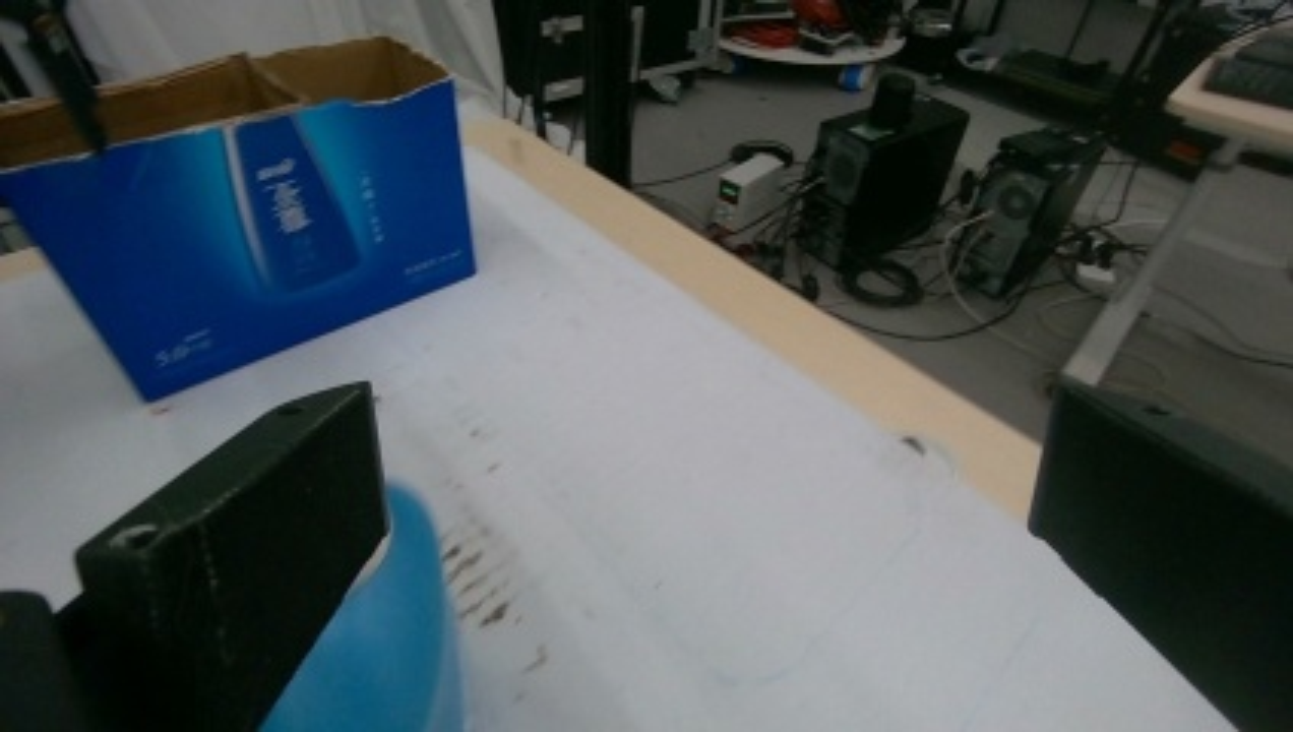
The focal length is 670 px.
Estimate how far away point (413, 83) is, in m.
0.50
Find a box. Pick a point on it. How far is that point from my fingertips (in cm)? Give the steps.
Where the fingertips would meet: pixel (698, 404), depth ≈ 11.2 cm
Box: pixel (257, 221), depth ≈ 41.0 cm
Ahead = object depth − fingertip depth = 41.0 − 11.2 = 29.8 cm
Right of the fingertips ≈ -25.0 cm
Down from the fingertips ≈ -9.6 cm
Total distance = √(ahead² + right² + down²) = √(29.8² + (-25.0)² + (-9.6)²) = 40.1 cm
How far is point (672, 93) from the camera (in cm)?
271.6
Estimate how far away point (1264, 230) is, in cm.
211.8
